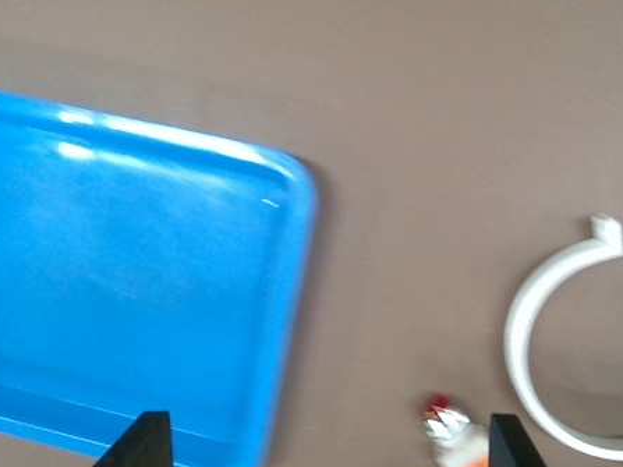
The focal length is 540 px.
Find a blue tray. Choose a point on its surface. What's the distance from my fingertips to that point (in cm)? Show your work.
Where the fingertips would meet: pixel (330, 443), depth ≈ 16.4 cm
Blue tray: pixel (110, 261), depth ≈ 43.6 cm
Forward = object depth − fingertip depth = 43.6 − 16.4 = 27.2 cm
Right of the fingertips ≈ -19.5 cm
Down from the fingertips ≈ -4.4 cm
Distance = √(forward² + right² + down²) = √(27.2² + (-19.5)² + (-4.4)²) = 33.8 cm
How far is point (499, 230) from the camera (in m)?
0.410
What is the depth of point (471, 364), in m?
0.420
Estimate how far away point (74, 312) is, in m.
0.442
